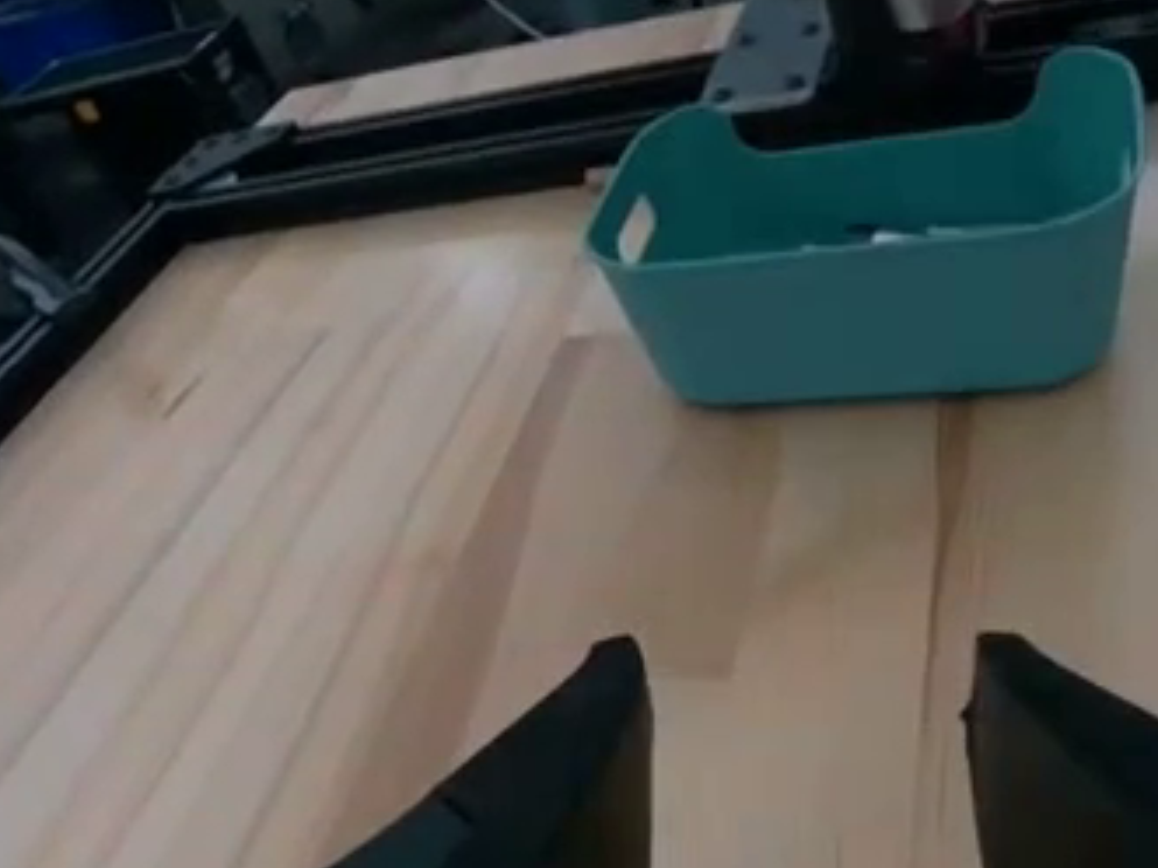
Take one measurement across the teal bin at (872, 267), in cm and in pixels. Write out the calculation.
Actual size ≈ 13.7 cm
Edge pixels: (610, 285), (1132, 206)
Size in pixels = sqrt((1132 - 610)^2 + (285 - 206)^2) = 528 px
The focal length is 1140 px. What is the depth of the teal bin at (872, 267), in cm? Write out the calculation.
Depth = focal length * actual size / size in pixels = 1140 * 13.7 / 528 = 29.6 cm
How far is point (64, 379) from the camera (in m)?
0.495
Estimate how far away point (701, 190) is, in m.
0.390
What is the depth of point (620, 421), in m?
0.365
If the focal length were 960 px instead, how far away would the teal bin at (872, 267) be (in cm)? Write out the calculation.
Depth = focal length * actual size / size in pixels = 960 * 13.7 / 528 = 24.9 cm
